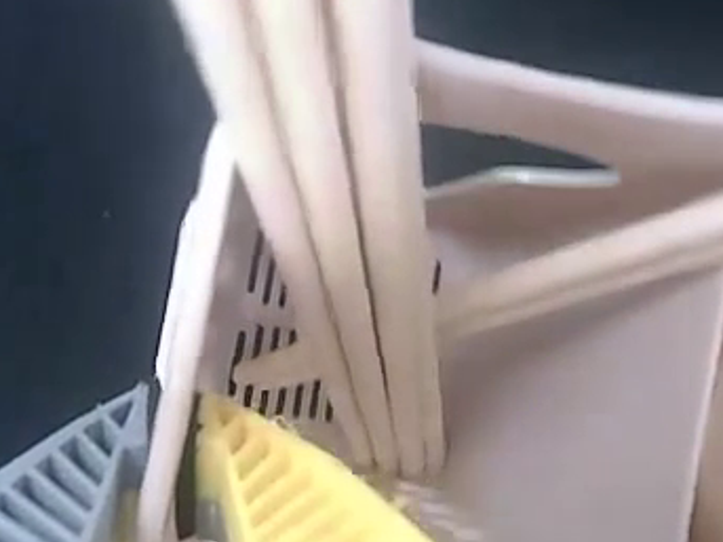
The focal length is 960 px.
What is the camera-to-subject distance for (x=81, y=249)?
0.24 m

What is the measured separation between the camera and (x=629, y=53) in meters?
0.27

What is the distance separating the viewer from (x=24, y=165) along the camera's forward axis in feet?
0.77

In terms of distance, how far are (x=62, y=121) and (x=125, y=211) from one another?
28mm

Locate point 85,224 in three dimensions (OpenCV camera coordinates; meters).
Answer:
(-0.071, -0.012, 0.240)

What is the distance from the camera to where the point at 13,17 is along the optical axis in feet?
0.76

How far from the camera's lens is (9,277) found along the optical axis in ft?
0.78

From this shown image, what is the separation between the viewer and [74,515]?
0.333ft

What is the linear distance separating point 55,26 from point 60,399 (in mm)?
96

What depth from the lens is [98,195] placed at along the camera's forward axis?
9.44 inches

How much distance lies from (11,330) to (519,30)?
0.16 metres

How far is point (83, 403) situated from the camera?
9.63 inches

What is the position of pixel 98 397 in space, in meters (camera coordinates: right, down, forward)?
(-0.068, 0.033, 0.245)
